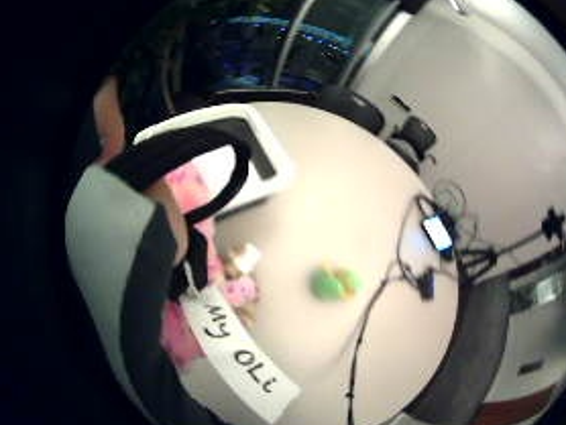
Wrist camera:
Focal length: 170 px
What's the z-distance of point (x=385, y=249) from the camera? approx. 13.5 in
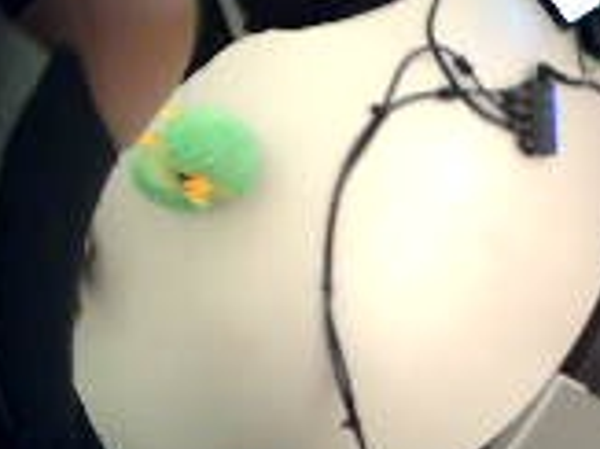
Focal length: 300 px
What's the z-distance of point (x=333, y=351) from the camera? approx. 9.3 in
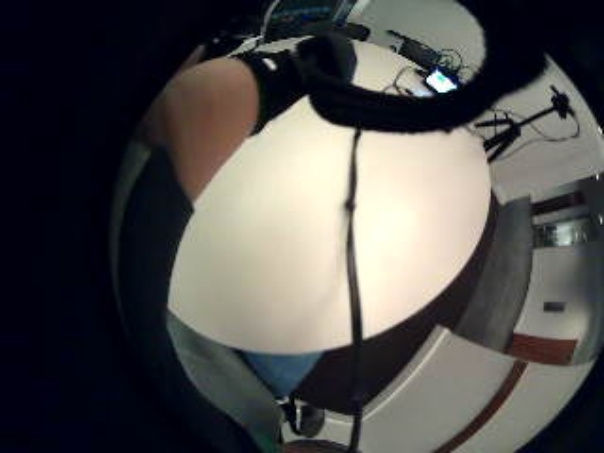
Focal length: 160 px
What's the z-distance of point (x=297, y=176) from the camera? approx. 7.0 in
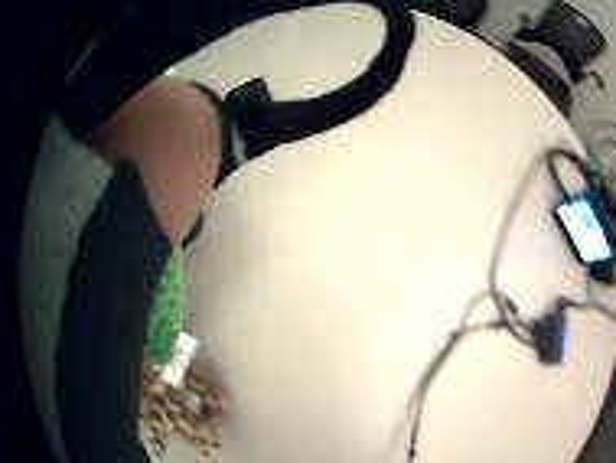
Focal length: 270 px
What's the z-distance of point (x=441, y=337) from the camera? approx. 11.3 in
